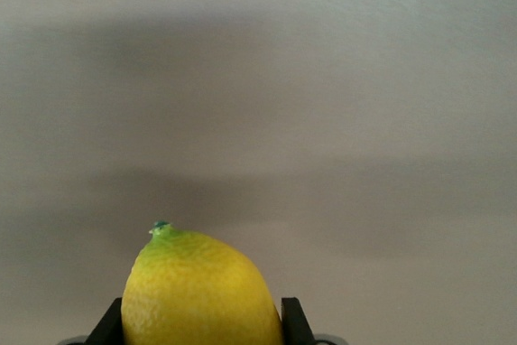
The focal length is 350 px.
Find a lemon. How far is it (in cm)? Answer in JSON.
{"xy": [201, 322], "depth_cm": 11.2}
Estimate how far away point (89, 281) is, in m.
0.31
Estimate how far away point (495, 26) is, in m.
0.20
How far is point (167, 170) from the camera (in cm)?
25.5
